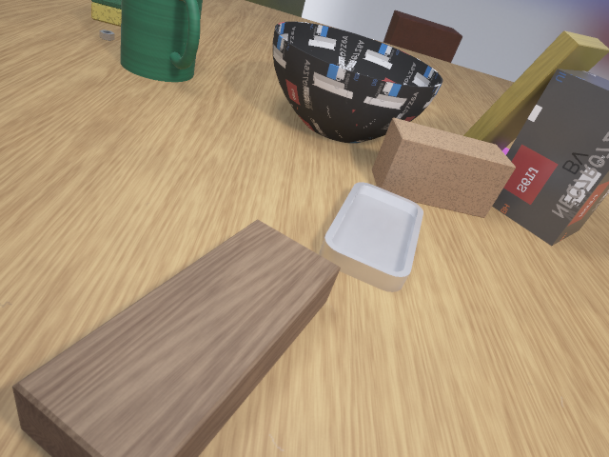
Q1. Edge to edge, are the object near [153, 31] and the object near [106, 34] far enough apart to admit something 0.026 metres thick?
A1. yep

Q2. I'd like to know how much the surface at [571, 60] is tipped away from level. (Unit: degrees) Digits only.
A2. 72

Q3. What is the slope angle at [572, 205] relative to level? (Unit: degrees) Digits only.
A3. 90

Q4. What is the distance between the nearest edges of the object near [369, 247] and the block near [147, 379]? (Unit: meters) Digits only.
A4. 0.028

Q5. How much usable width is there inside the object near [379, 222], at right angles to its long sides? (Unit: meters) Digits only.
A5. 0.046

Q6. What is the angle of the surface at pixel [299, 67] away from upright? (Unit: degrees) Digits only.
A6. 10

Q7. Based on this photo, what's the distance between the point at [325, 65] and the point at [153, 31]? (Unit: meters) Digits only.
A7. 0.167

